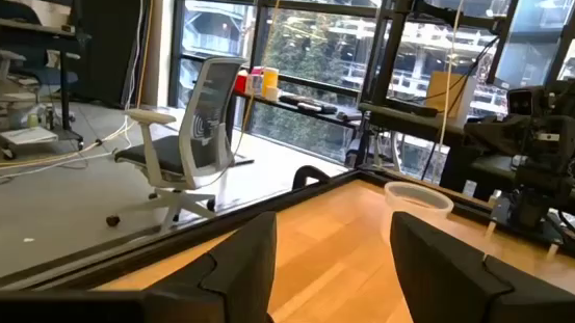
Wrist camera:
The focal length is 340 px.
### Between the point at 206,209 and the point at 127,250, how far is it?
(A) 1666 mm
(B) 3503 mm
A

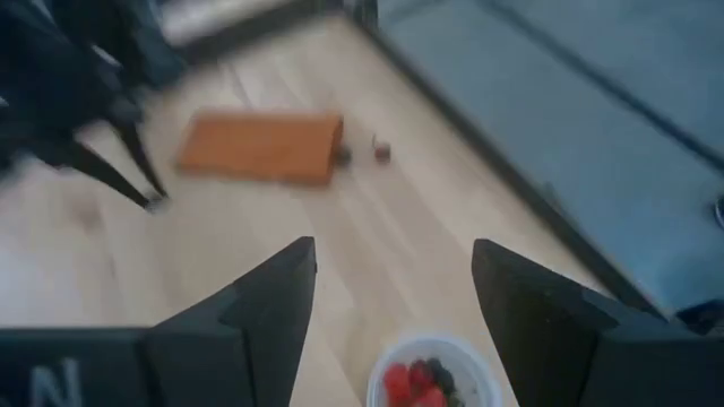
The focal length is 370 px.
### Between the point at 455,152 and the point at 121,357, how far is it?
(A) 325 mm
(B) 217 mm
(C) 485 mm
C

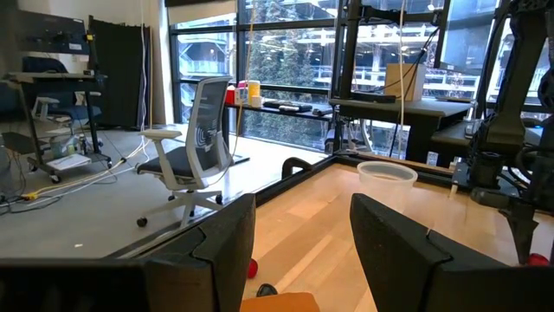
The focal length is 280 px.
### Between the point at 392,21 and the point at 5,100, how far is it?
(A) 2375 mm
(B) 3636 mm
B

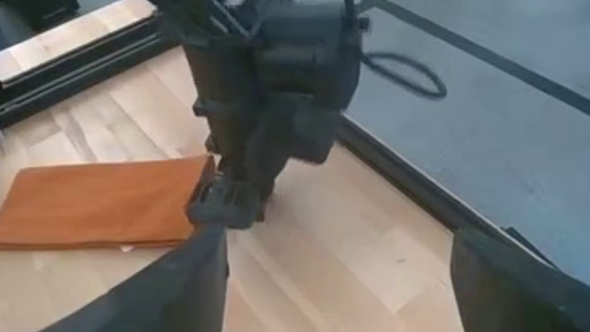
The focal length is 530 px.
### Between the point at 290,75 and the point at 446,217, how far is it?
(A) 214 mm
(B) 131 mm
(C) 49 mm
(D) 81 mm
A

